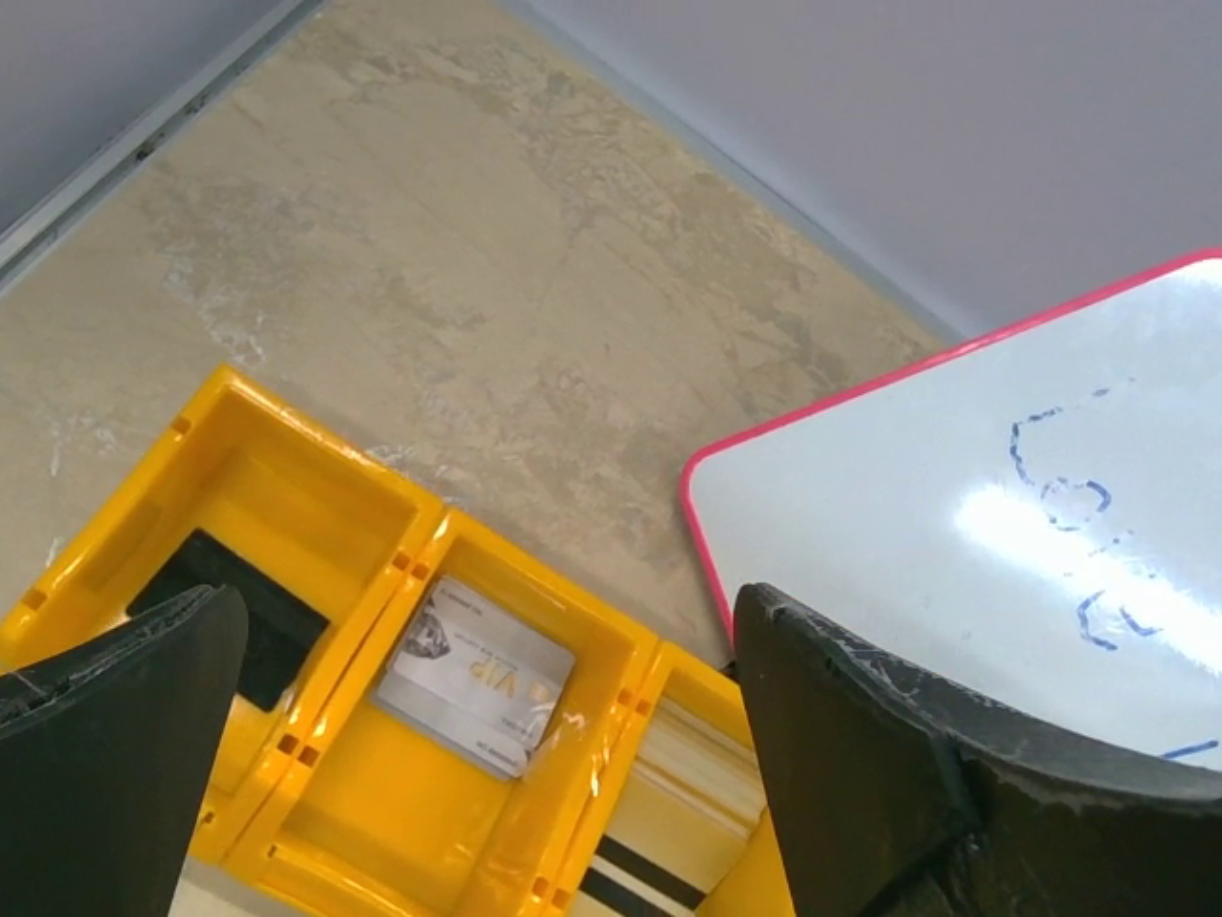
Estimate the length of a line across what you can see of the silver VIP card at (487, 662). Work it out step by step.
True span ≈ 7.2 cm
Edge pixels: (441, 740), (515, 617)
Span in the image = sqrt((515 - 441)^2 + (740 - 617)^2) = 144 px
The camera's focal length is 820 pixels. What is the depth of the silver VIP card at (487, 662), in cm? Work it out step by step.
Depth = focal length * true span / span in the image = 820 * 7.2 / 144 = 41.0 cm
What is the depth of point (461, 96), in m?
0.56
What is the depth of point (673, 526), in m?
0.51
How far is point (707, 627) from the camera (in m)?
0.49
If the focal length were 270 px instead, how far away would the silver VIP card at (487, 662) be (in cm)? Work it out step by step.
Depth = focal length * true span / span in the image = 270 * 7.2 / 144 = 13.5 cm
